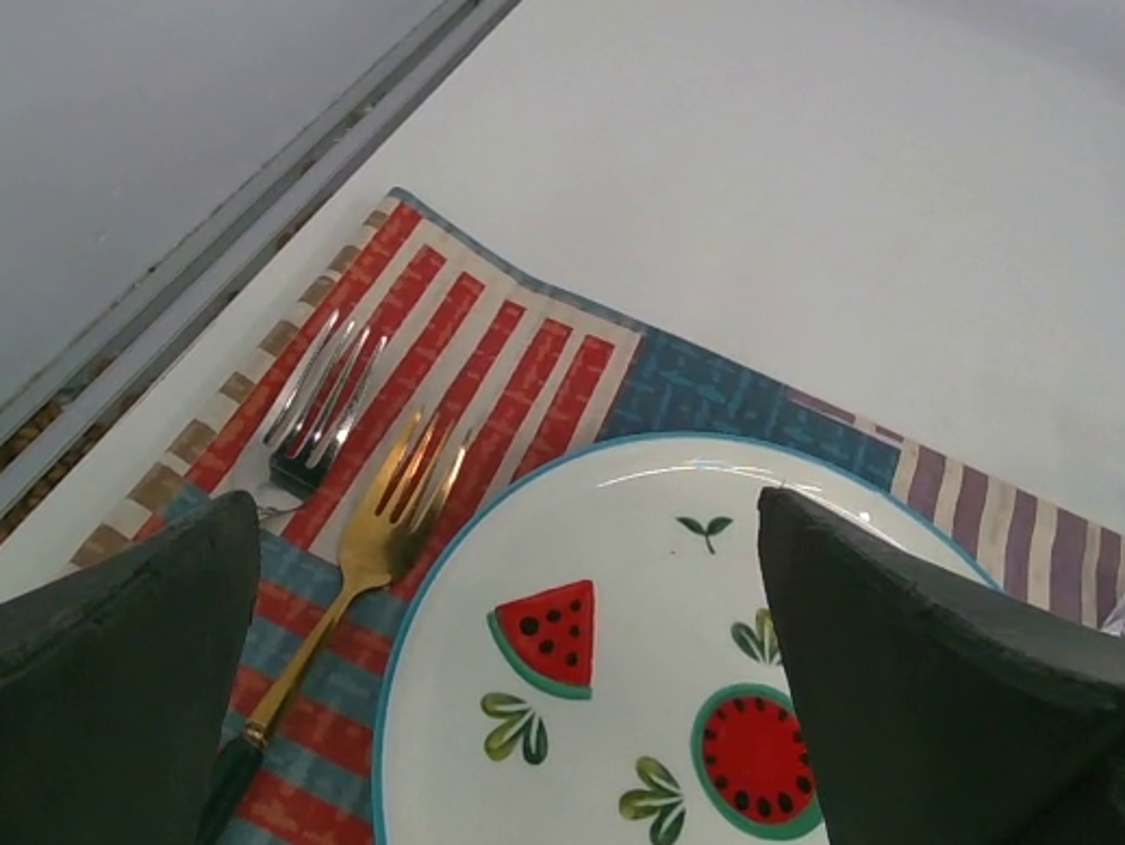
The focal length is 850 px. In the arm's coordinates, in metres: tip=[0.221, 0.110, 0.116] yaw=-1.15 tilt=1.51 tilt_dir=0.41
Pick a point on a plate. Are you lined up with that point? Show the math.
Plate: at (591, 754)
Where the gripper would land if lowered straight down: (451, 694)
Gap right in the image ~ 0.040 m
Gap up in the image ~ -0.014 m
Image right, in the arm's axes = (cos(yaw), sin(yaw)) = (cos(-1.15), sin(-1.15)) = (0.408, -0.913)
Image up, in the arm's axes = (-sin(yaw), cos(yaw)) = (0.913, 0.408)
Move = gap right * image right + gap up * image up = 0.040 * (0.408, -0.913) + (-0.014) * (0.913, 0.408) = (0.004, -0.042) m
Target = tip + move = (0.221, 0.110) + (0.004, -0.042) = (0.225, 0.068) m
Distance to move = sqrt(0.004**2 + (-0.042)**2) = 0.042 m
Lined up (within 0.02 m)? 0.042 >= 0.02, so no
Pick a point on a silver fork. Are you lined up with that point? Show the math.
Silver fork: at (307, 426)
Where the gripper would land if lowered straight down: (451, 694)
Gap right in the image ~ -0.049 m
Gap up in the image ~ 0.086 m
Image right, in the arm's axes = (cos(yaw), sin(yaw)) = (cos(-1.15), sin(-1.15)) = (0.408, -0.913)
Image up, in the arm's axes = (-sin(yaw), cos(yaw)) = (0.913, 0.408)
Move = gap right * image right + gap up * image up = -0.049 * (0.408, -0.913) + 0.086 * (0.913, 0.408) = (0.059, 0.080) m
Target = tip + move = (0.221, 0.110) + (0.059, 0.080) = (0.280, 0.190) m
Distance to move = sqrt(0.059**2 + 0.080**2) = 0.099 m
Lined up (within 0.02 m)? 0.099 >= 0.02, so no
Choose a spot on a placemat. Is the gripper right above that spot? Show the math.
Placemat: at (520, 357)
Where the gripper would land if lowered straight down: (451, 694)
Gap right in the image ~ 0.021 m
Gap up in the image ~ 0.128 m
Image right, in the arm's axes = (cos(yaw), sin(yaw)) = (cos(-1.15), sin(-1.15)) = (0.408, -0.913)
Image up, in the arm's axes = (-sin(yaw), cos(yaw)) = (0.913, 0.408)
Move = gap right * image right + gap up * image up = 0.021 * (0.408, -0.913) + 0.128 * (0.913, 0.408) = (0.125, 0.033) m
Target = tip + move = (0.221, 0.110) + (0.125, 0.033) = (0.346, 0.143) m
Distance to move = sqrt(0.125**2 + 0.033**2) = 0.129 m
Lined up (within 0.02 m)? 0.129 >= 0.02, so no
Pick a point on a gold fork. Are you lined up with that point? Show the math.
Gold fork: at (389, 526)
Where the gripper would land if lowered straight down: (451, 694)
Gap right in the image ~ -0.020 m
Gap up in the image ~ 0.053 m
Image right, in the arm's axes = (cos(yaw), sin(yaw)) = (cos(-1.15), sin(-1.15)) = (0.408, -0.913)
Image up, in the arm's axes = (-sin(yaw), cos(yaw)) = (0.913, 0.408)
Move = gap right * image right + gap up * image up = -0.020 * (0.408, -0.913) + 0.053 * (0.913, 0.408) = (0.040, 0.040) m
Target = tip + move = (0.221, 0.110) + (0.040, 0.040) = (0.261, 0.150) m
Distance to move = sqrt(0.040**2 + 0.040**2) = 0.057 m
Lined up (within 0.02 m)? 0.057 >= 0.02, so no
